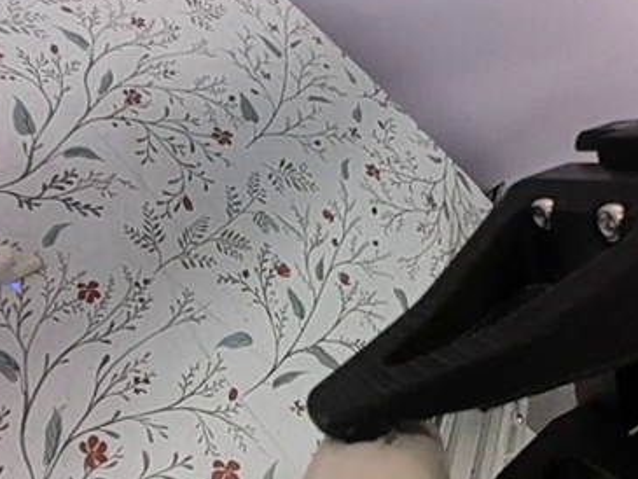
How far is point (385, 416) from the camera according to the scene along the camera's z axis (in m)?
0.09

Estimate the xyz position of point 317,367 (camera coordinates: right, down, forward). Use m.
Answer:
(-0.002, 0.083, 0.383)

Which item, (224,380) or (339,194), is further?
(339,194)

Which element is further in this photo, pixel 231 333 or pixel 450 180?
pixel 450 180

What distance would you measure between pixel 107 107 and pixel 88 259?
12.3 centimetres

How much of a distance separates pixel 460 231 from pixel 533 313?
52.3cm

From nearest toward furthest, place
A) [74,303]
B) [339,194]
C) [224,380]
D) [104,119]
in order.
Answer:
[74,303], [224,380], [104,119], [339,194]

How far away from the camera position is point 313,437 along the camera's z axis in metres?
0.35

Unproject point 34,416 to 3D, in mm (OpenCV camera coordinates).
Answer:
(-138, 82, 255)

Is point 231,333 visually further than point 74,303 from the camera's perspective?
Yes

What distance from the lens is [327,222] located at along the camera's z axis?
1.538 ft

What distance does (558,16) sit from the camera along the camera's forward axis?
0.60 metres

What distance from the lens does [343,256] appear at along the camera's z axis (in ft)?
1.51

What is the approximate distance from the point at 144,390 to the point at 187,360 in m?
0.04

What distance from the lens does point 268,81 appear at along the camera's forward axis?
20.77 inches

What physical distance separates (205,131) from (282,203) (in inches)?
3.13

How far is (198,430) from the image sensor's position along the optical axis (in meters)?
0.31

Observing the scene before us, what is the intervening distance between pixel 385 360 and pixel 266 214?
0.34 m

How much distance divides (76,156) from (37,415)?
0.542ft

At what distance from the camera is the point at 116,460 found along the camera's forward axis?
0.881ft

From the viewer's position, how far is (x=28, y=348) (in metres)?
0.27

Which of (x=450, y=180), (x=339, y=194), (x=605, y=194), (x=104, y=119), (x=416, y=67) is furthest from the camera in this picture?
(x=416, y=67)

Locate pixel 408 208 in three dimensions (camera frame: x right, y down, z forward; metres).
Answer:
(0.083, -0.029, 0.556)
